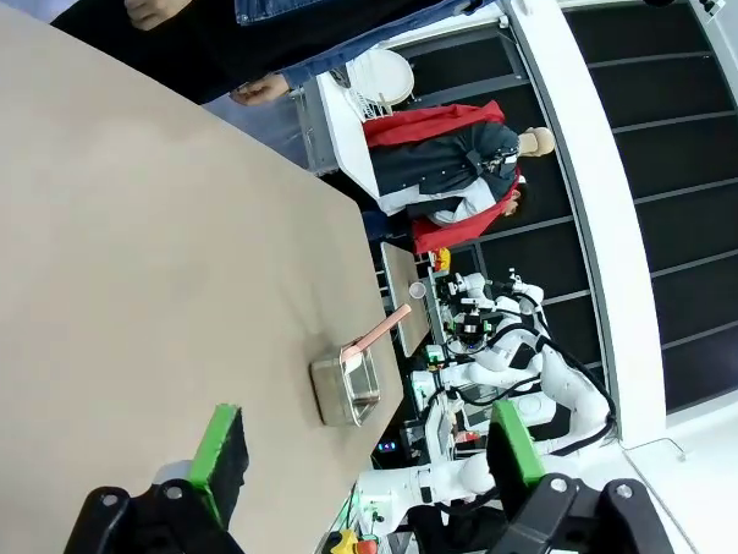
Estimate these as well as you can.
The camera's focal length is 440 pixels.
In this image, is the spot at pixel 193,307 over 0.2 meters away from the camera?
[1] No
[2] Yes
[2] Yes
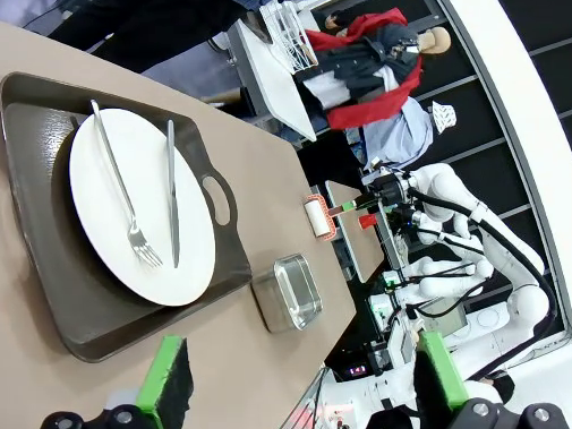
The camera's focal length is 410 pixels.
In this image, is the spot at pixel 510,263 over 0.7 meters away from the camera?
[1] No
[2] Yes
[2] Yes
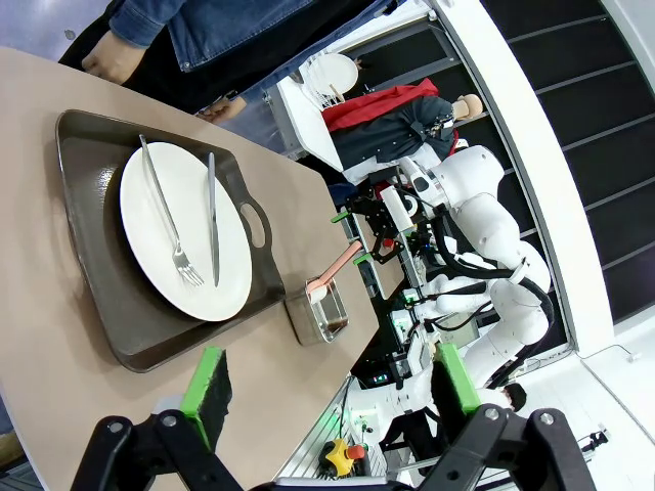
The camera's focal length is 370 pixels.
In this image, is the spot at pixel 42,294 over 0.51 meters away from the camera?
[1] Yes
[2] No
[2] No
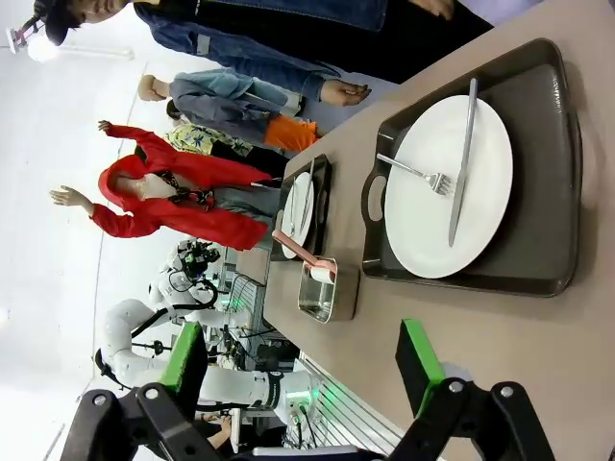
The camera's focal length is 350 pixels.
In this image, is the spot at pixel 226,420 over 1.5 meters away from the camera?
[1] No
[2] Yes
[2] Yes
